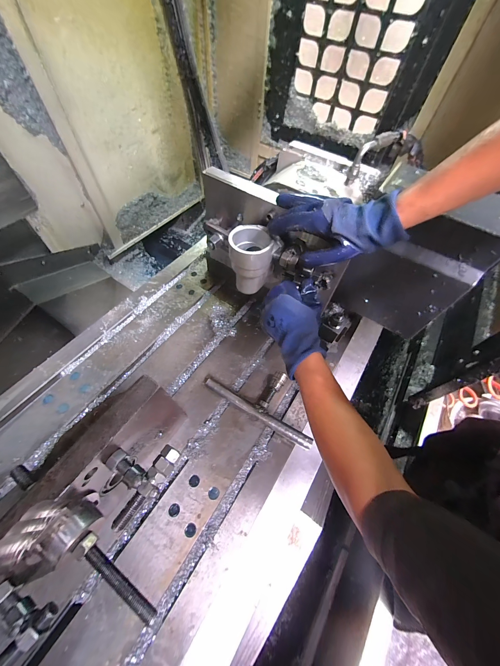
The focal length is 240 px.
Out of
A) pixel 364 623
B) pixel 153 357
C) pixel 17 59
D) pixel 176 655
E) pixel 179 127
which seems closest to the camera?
pixel 176 655

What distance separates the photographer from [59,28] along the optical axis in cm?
68.7

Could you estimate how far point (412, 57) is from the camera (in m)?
0.784

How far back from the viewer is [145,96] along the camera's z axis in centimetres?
95.7

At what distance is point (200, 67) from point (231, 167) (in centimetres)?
39.3

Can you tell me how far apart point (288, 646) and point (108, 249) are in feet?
5.047

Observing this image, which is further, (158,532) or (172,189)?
(172,189)

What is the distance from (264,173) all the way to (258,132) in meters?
0.849

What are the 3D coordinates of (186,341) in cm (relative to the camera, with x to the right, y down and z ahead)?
(-15.2, 2.0, 58.6)

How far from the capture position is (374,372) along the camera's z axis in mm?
1028

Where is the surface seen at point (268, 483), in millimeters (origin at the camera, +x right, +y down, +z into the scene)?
(34, 277, 449)

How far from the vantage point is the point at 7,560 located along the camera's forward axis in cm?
23.9

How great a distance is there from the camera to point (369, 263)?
42.9 cm

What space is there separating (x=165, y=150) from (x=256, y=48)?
52.9 cm

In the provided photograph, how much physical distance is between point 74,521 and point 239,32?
1.566 metres

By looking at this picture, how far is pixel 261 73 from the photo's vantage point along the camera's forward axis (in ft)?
3.333

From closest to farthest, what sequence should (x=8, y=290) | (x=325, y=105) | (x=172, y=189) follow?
(x=8, y=290) → (x=325, y=105) → (x=172, y=189)

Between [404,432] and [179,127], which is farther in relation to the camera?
[179,127]

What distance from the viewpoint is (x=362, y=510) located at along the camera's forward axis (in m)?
0.233

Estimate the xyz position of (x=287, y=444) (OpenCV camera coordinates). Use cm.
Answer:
(7.5, 22.2, 48.5)

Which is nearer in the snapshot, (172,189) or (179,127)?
(179,127)

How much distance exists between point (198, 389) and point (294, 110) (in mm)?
1229

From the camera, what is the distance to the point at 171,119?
109.2cm
